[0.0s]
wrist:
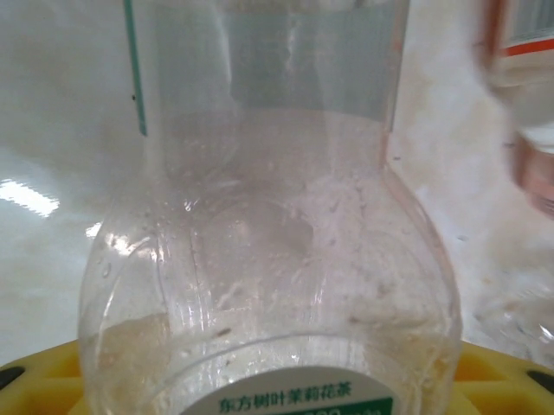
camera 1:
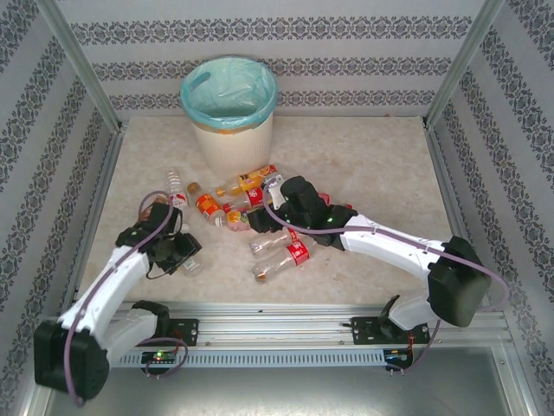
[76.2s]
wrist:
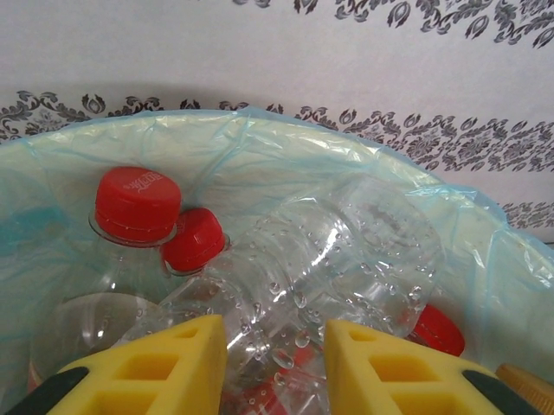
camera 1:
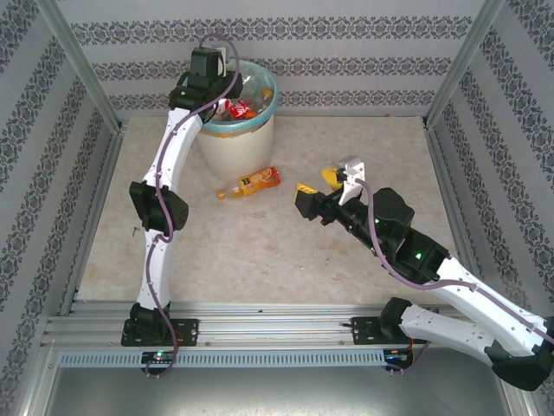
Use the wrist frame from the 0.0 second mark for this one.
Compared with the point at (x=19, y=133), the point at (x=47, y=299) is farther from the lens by 0.8 inches.
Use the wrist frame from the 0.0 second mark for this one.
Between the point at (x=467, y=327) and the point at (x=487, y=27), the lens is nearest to the point at (x=487, y=27).
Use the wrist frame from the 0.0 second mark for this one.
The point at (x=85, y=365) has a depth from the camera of 2.6 inches.
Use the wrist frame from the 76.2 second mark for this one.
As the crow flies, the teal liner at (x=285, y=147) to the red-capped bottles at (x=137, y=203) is 2.6 inches.
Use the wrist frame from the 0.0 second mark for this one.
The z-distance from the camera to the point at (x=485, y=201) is 7.4 inches.
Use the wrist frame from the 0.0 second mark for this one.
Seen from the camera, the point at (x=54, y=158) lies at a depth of 4.8 inches.
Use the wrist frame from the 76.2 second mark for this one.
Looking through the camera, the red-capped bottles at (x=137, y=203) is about 4.7 inches away.
